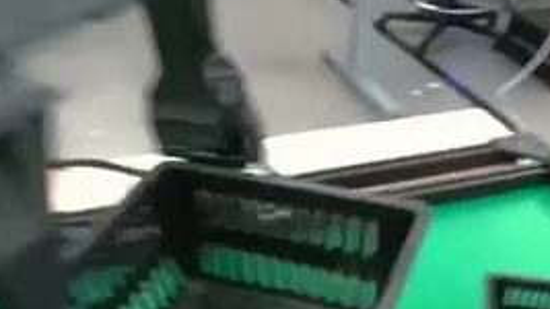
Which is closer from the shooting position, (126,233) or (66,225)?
(126,233)

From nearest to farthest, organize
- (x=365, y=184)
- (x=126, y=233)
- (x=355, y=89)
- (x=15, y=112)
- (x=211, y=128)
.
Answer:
(x=15, y=112) → (x=126, y=233) → (x=211, y=128) → (x=365, y=184) → (x=355, y=89)

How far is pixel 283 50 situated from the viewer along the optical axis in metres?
3.102

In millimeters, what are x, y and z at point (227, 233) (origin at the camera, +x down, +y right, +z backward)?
(34, -20, -284)

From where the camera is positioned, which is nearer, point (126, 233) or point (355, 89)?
point (126, 233)

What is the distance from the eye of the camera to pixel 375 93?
8.727 ft

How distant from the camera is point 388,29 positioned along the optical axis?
3.393 m

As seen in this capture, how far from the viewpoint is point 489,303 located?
0.462 metres

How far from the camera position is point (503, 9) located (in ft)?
10.691

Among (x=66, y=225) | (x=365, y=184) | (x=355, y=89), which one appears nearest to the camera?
(x=66, y=225)

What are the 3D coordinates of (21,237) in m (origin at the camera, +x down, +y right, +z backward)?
(0.025, -0.075, -0.198)

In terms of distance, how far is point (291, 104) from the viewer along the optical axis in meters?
2.649

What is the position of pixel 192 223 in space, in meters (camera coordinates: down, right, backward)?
(0.030, -0.036, -0.290)

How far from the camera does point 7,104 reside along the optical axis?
0.598ft

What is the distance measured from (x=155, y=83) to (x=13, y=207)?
1.096 feet

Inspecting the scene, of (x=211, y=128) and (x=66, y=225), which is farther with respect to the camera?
(x=66, y=225)

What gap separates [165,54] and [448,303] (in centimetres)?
29.5

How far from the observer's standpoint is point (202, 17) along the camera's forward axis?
1.639 feet

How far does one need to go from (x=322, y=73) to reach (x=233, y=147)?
2.388 m

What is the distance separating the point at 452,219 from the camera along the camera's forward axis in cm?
63.3

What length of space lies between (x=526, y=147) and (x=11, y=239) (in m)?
0.625

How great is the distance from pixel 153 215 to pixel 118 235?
0.023 m

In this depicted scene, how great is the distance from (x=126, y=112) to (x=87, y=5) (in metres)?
2.549
